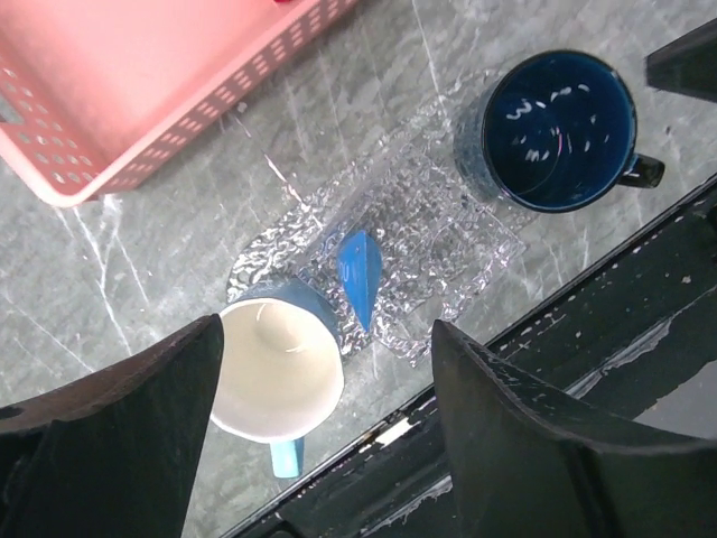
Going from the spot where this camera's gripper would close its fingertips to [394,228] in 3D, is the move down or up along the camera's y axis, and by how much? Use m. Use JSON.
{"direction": "up", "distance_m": 0.049}

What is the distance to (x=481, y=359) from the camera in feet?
0.354

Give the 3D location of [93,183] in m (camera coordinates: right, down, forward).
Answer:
(-0.152, -0.049, 0.271)

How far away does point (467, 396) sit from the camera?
10.4cm

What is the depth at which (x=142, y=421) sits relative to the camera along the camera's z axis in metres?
0.089

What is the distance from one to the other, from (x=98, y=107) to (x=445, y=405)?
0.340 metres

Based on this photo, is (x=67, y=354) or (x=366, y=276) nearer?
(x=366, y=276)

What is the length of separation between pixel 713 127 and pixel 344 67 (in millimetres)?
278

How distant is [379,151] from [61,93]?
0.234 metres

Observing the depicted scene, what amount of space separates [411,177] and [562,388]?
0.207 m

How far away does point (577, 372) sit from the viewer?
388 mm

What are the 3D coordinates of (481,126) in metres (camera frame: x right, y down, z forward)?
(0.068, -0.079, 0.270)

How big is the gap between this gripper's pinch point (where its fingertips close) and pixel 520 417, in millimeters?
81

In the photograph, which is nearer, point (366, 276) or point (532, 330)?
point (366, 276)

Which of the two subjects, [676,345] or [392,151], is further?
[676,345]

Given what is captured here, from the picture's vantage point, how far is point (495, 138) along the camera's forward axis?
1.138 feet

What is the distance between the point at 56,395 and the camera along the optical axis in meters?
0.085

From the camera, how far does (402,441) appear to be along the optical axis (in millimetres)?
392

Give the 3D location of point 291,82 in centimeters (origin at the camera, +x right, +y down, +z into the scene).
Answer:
(-4.8, -13.5, 34.8)

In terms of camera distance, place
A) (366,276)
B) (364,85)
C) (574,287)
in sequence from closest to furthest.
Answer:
(366,276) < (364,85) < (574,287)

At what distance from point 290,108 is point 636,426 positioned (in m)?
0.324

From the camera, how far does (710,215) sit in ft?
1.220

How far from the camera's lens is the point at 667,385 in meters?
0.390

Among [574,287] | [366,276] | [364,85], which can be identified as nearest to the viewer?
[366,276]

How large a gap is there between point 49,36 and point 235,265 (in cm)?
20.8

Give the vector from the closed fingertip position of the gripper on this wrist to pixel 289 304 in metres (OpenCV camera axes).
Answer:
(-0.027, 0.000, 0.106)

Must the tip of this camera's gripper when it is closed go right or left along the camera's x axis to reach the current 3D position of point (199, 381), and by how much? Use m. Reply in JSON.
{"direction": "left", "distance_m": 0.031}
